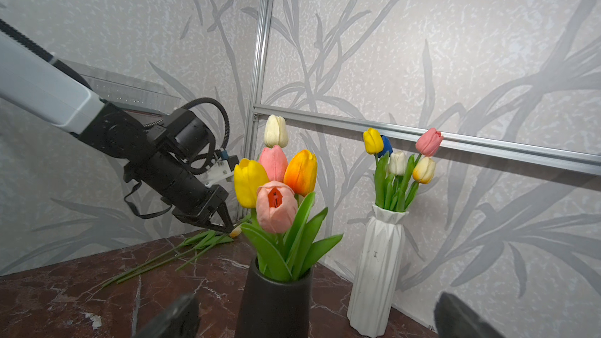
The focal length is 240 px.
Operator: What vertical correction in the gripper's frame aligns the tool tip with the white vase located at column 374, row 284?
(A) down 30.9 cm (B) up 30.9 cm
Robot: A
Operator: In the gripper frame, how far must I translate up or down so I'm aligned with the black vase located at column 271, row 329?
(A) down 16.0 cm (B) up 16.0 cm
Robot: A
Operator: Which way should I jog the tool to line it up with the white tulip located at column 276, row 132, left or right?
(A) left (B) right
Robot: A
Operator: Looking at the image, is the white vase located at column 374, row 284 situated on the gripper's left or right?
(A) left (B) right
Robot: B
